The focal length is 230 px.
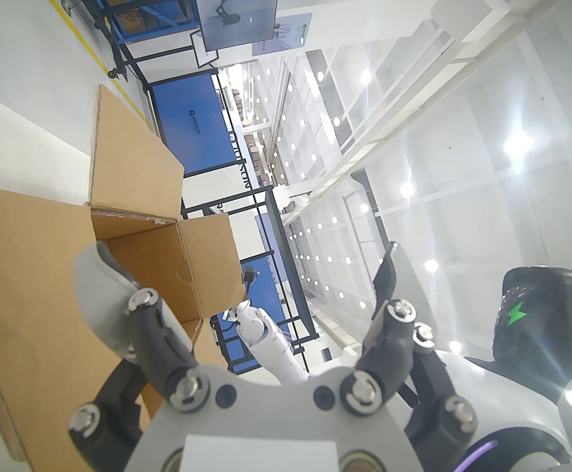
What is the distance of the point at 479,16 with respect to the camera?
2.776 metres

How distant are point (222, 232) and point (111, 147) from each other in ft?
1.127

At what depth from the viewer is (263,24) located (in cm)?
242.3

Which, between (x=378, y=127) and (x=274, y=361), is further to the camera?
(x=378, y=127)

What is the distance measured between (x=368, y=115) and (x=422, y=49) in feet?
4.597

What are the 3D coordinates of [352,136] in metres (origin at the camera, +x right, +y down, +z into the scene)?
(1.524, -2.286, 5.304)

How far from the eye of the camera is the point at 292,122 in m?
5.725

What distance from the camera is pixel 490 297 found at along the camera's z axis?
396.7 cm

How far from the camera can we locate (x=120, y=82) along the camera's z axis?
233.1 centimetres

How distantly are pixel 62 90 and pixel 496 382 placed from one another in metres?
2.429

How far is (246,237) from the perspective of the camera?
328.0 cm

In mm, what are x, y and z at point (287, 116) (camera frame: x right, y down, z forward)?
(32, -2957, 5658)

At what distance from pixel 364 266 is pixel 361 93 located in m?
4.030

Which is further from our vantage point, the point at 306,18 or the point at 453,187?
the point at 453,187

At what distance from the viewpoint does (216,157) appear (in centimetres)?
332.0

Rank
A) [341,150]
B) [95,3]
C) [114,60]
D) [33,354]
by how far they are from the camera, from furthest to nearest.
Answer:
[341,150] → [114,60] → [95,3] → [33,354]

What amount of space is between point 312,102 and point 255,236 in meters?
3.878

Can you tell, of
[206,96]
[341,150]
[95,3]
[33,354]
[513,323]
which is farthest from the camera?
[341,150]

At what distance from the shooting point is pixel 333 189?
6.731 meters

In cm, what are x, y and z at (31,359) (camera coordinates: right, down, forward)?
(-13.7, 6.6, 10.6)

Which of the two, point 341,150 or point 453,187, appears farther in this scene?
point 341,150

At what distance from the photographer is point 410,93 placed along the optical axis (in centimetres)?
420.4

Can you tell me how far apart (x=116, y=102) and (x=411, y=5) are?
440.1 cm
